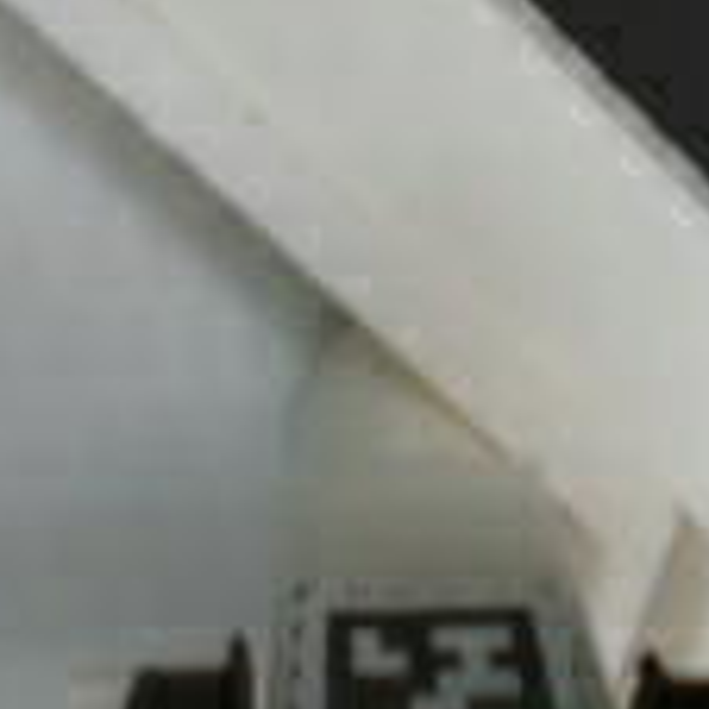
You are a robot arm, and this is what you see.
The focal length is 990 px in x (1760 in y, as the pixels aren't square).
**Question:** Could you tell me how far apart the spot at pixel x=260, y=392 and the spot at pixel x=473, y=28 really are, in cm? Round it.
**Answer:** 5cm

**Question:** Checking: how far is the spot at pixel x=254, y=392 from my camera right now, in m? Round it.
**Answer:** 0.15m

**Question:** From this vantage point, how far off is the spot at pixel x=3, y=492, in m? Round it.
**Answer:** 0.15m

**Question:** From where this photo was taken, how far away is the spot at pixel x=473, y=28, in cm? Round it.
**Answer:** 11cm

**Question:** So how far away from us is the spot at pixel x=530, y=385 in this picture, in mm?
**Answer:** 124mm

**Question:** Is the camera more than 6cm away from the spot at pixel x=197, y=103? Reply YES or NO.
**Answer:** YES

